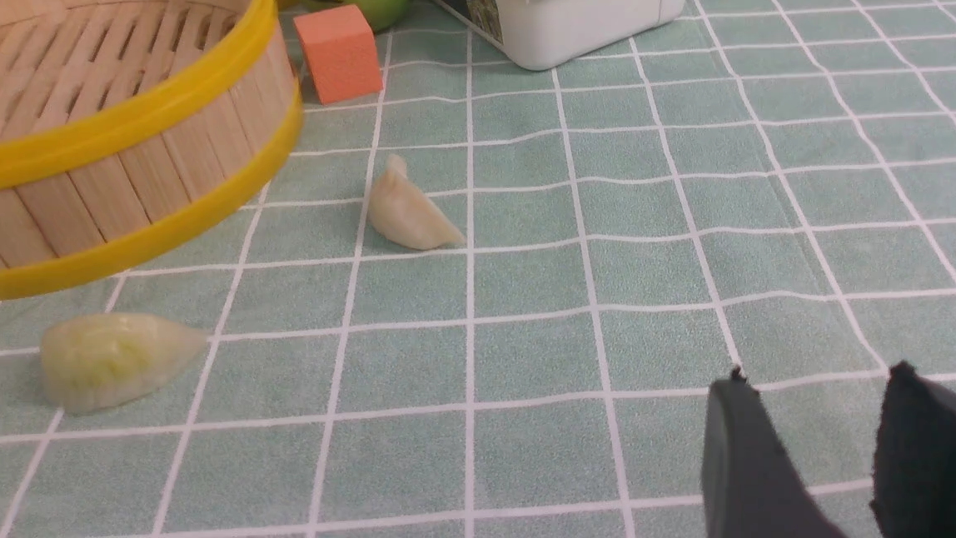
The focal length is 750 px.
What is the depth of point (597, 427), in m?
0.251
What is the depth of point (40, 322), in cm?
29.8
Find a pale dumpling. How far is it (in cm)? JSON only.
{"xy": [114, 356], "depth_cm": 25.9}
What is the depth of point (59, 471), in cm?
24.9
